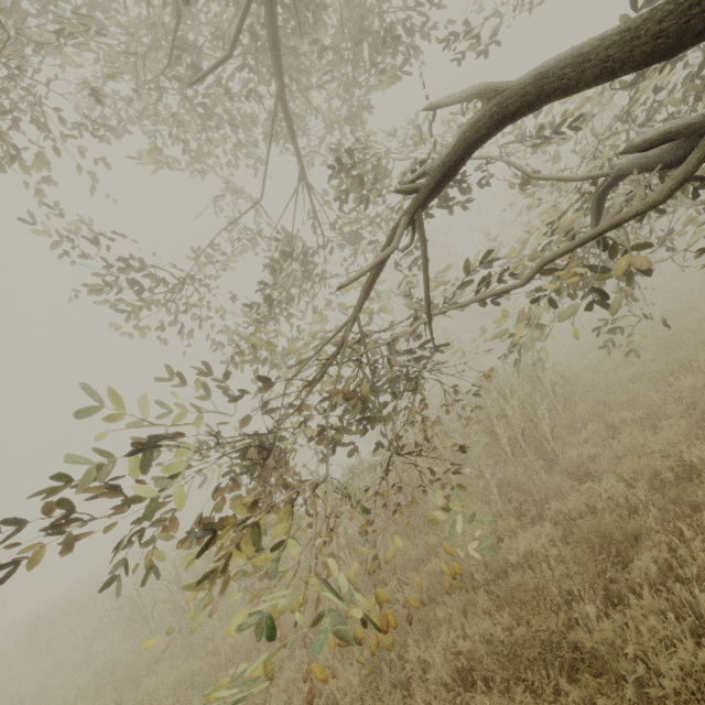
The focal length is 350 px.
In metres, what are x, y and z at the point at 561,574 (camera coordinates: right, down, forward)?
(2.37, 2.52, 4.00)

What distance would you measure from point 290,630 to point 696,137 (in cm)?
776

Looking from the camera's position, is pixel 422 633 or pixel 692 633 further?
pixel 422 633

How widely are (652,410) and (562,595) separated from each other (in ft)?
13.6

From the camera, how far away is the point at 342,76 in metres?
5.88

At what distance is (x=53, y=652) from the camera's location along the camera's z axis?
41.3 feet

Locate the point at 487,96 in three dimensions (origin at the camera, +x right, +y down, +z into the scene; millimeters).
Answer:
(840, -1594, 2193)

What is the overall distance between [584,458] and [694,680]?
13.2ft

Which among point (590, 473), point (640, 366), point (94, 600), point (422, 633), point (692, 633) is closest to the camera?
point (692, 633)

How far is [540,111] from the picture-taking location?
5.58 meters

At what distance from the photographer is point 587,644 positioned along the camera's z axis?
3.01 metres

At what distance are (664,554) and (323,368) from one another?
3.84m

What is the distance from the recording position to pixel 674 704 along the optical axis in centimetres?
266

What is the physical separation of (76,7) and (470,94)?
388 centimetres

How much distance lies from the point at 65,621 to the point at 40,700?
28.1 feet

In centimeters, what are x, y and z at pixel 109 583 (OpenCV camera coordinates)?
(-170, 162, 247)

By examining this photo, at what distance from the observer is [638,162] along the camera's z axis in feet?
8.99

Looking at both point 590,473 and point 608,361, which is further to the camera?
point 608,361

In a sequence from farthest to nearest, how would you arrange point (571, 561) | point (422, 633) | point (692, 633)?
1. point (422, 633)
2. point (571, 561)
3. point (692, 633)

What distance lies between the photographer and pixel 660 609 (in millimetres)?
3209

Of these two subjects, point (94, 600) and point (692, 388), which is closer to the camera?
point (692, 388)

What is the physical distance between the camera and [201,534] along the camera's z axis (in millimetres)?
2184

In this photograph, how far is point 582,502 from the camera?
5293mm
